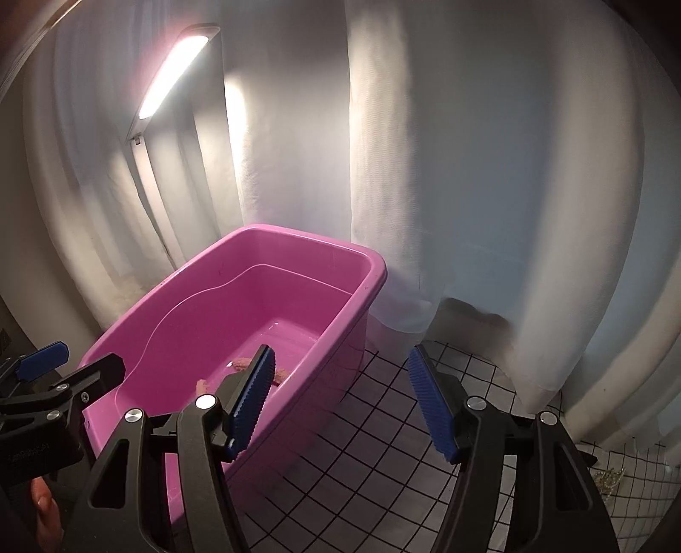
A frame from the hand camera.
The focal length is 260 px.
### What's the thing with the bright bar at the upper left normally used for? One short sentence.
It's a lamp, used to light up the area around it.

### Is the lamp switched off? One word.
No

### The tub at pixel (324, 251) is how far from the camera in cm? Tell me briefly.
That's 31.9 cm.

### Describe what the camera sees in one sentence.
A black gripper with blue pads is open in front of a pink plastic tub on a white surface with a black grid, with pale curtains and a lit lamp behind.

